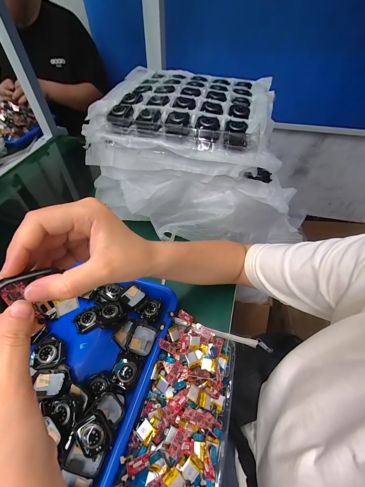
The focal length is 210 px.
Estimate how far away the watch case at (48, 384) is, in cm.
27.5
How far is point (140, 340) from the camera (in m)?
0.296
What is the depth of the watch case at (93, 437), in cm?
23.6
